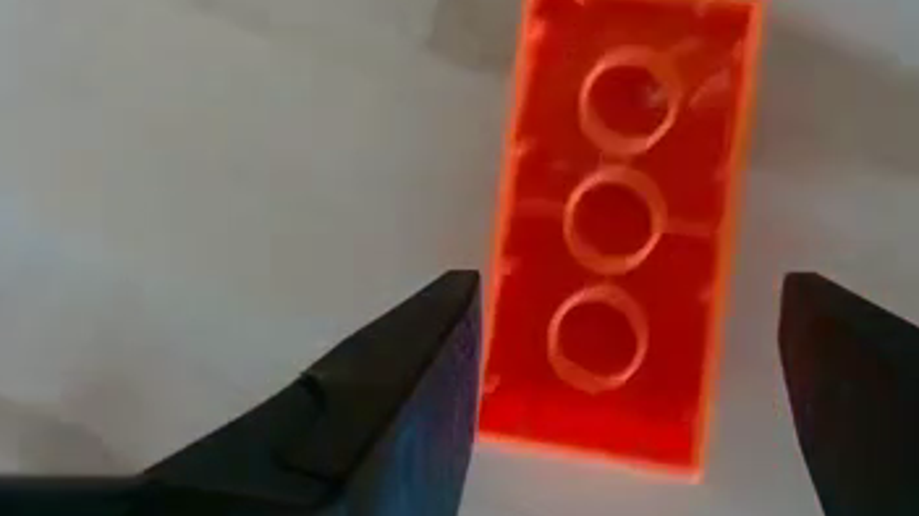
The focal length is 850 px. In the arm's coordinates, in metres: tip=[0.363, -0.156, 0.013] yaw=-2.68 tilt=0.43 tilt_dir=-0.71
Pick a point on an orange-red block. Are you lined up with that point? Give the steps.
Orange-red block: pixel (619, 223)
Where the gripper would land: (650, 310)
Offset right in the picture ≈ -0.004 m
Offset up in the picture ≈ 0.012 m
Picture right, in the arm's axes = (cos(yaw), sin(yaw)) = (cos(-2.68), sin(-2.68)) = (-0.895, -0.445)
Picture up, in the arm's axes = (-sin(yaw), cos(yaw)) = (0.445, -0.895)
Move = offset right × picture right + offset up × picture up = -0.004 × (-0.895, -0.445) + 0.012 × (0.445, -0.895) = (0.009, -0.009) m
New position = tip + move = (0.363, -0.156) + (0.009, -0.009) = (0.372, -0.165) m
Length of the move = √(0.009² + (-0.009)²) = 0.013 m
Lined up (within 0.02 m)? 0.013 < 0.02, so yes
